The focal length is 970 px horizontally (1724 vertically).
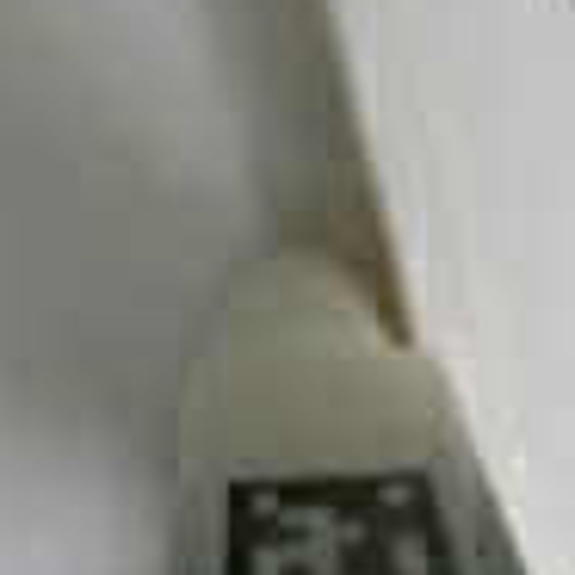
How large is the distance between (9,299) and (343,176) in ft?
0.166

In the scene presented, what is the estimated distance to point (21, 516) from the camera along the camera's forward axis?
14.9 cm

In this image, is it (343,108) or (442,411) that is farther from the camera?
(343,108)

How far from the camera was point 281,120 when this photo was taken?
145mm

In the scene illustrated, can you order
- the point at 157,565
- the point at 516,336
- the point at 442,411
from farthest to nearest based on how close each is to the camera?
the point at 157,565
the point at 516,336
the point at 442,411

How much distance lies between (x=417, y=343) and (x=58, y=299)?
5.4 centimetres

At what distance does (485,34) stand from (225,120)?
4.1cm

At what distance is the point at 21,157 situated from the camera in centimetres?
14.2

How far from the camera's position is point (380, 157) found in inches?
4.81

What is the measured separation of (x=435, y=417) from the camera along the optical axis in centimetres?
9.7

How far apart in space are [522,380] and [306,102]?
0.130 feet

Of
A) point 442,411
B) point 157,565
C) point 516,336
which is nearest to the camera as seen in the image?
point 442,411

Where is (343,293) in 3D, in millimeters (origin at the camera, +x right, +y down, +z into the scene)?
(8, 1, 140)

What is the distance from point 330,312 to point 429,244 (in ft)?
0.060

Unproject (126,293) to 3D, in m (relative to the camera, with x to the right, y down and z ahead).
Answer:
(-0.024, 0.001, 0.146)

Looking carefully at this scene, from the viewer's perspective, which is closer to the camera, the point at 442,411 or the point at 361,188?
the point at 442,411

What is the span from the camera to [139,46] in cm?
14.2

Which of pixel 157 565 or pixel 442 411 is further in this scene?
pixel 157 565

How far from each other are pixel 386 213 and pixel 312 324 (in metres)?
0.017

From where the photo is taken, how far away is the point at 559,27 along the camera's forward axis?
12.2cm

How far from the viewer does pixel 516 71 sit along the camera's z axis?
4.82 inches

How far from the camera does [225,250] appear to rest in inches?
5.75

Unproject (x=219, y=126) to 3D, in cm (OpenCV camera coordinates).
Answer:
(-1.0, -1.3, 14.4)
